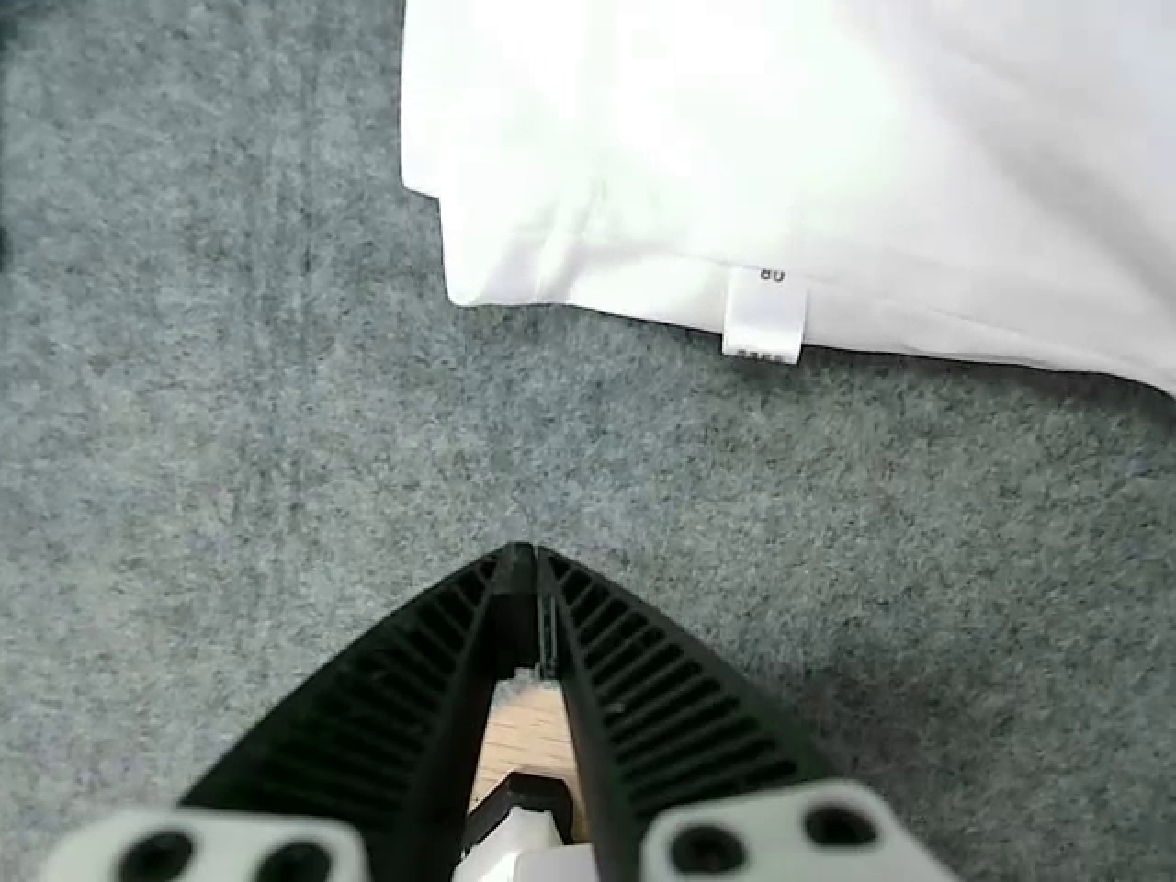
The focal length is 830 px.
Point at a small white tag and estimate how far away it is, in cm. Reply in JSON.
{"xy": [763, 318], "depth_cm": 16.3}
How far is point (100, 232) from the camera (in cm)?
16.8
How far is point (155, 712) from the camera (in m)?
0.202
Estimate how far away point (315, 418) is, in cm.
17.8
